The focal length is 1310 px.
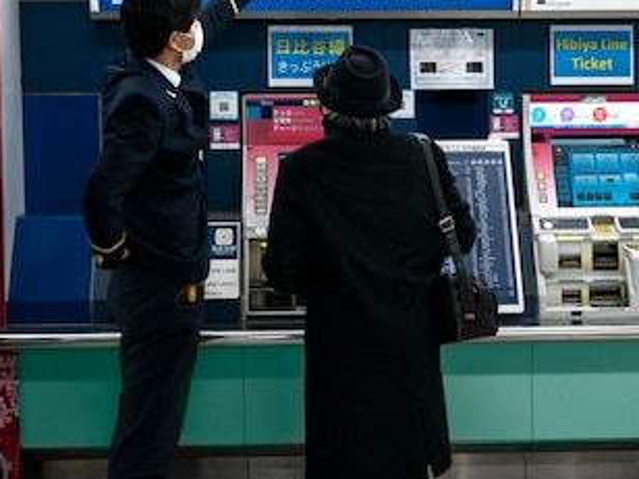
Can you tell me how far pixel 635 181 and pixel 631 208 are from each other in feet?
0.39

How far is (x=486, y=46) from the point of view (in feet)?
16.1

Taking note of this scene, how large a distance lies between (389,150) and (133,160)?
2.27 ft

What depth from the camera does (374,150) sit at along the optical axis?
137 inches

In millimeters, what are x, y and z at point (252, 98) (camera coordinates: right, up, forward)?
(-249, 524, 4892)

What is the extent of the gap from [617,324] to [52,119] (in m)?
2.19

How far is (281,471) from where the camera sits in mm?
4729

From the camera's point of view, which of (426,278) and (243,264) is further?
(243,264)

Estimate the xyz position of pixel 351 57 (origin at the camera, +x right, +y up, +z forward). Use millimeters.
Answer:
(85, 481, 3456)

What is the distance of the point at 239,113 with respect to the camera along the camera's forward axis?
4.92 meters

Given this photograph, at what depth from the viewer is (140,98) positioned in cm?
361

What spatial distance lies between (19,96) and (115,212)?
1514mm

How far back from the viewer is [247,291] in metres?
4.59

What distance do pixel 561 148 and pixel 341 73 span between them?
1.64m

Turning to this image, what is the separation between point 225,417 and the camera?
451 cm

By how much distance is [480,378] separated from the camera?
4492 mm

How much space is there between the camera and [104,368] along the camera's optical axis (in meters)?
4.46

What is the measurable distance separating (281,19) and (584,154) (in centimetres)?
124

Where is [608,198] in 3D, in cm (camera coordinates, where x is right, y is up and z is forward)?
(106, 15, 475)

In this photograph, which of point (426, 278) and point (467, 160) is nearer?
point (426, 278)

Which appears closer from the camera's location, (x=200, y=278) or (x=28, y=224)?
(x=200, y=278)
